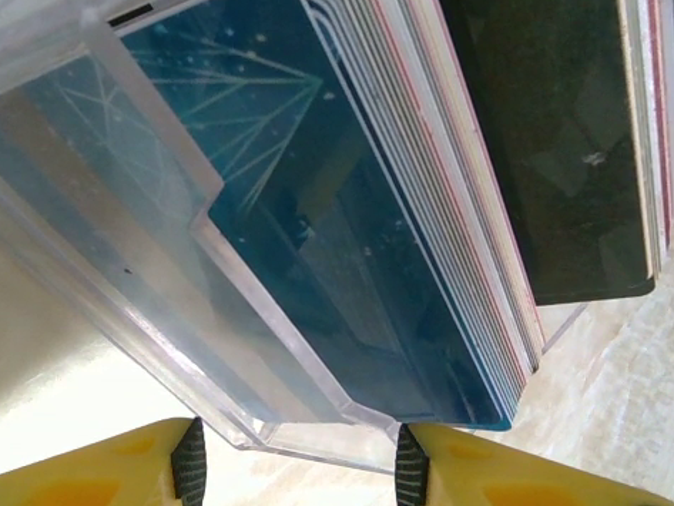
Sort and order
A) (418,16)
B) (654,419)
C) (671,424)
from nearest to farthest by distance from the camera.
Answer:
1. (418,16)
2. (654,419)
3. (671,424)

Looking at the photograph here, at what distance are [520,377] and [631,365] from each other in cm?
31.1

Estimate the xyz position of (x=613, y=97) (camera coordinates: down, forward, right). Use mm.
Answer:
(-21, 77, 37)

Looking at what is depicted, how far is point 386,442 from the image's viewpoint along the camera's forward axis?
18.3 centimetres

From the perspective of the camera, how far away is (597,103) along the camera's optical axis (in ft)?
0.256

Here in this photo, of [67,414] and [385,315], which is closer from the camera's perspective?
[385,315]

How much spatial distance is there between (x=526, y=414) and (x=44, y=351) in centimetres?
21.9

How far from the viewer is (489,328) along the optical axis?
8.4 cm

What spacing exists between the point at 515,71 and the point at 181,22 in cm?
4.4

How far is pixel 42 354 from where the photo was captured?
0.097 m

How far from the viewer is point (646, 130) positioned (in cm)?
8.3

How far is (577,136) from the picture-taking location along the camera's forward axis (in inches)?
3.22

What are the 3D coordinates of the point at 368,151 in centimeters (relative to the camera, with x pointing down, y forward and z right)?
(-1.1, 6.3, 0.3)

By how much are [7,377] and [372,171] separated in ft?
0.244

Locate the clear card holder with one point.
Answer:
(22,81)

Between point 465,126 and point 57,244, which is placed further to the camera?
point 57,244

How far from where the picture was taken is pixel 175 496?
74 mm

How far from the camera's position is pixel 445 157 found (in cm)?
7.0
